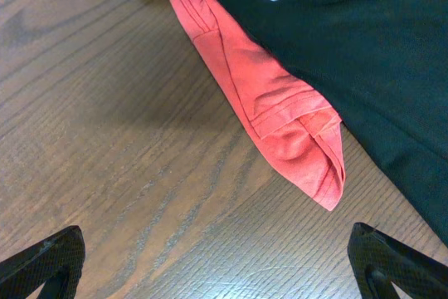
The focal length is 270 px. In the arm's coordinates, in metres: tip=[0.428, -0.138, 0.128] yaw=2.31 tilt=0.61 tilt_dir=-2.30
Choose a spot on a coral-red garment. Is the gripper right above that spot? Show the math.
Coral-red garment: pixel (289, 119)
Going straight down, the gripper lands at: (226, 217)
Offset right in the picture ≈ 0.051 m
Offset up in the picture ≈ 0.078 m
Picture right, in the arm's axes = (cos(yaw), sin(yaw)) = (cos(2.31), sin(2.31)) = (-0.674, 0.739)
Picture up, in the arm's axes = (-sin(yaw), cos(yaw)) = (-0.739, -0.674)
Move = offset right × picture right + offset up × picture up = 0.051 × (-0.674, 0.739) + 0.078 × (-0.739, -0.674) = (-0.092, -0.015) m
Goal = tip + move = (0.428, -0.138) + (-0.092, -0.015) = (0.336, -0.153) m
Distance to move = √((-0.092)² + (-0.015)²) = 0.093 m
Lined up (within 0.02 m)? 0.093 ≥ 0.02, so no
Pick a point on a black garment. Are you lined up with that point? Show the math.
Black garment: pixel (385, 53)
Going straight down, the gripper lands at: (226, 217)
Offset right in the picture ≈ 0.136 m
Offset up in the picture ≈ 0.137 m
Picture right, in the arm's axes = (cos(yaw), sin(yaw)) = (cos(2.31), sin(2.31)) = (-0.674, 0.739)
Picture up, in the arm's axes = (-sin(yaw), cos(yaw)) = (-0.739, -0.674)
Move = offset right × picture right + offset up × picture up = 0.136 × (-0.674, 0.739) + 0.137 × (-0.739, -0.674) = (-0.193, 0.008) m
Goal = tip + move = (0.428, -0.138) + (-0.193, 0.008) = (0.235, -0.130) m
Distance to move = √((-0.193)² + 0.008²) = 0.193 m
Lined up (within 0.02 m)? 0.193 ≥ 0.02, so no
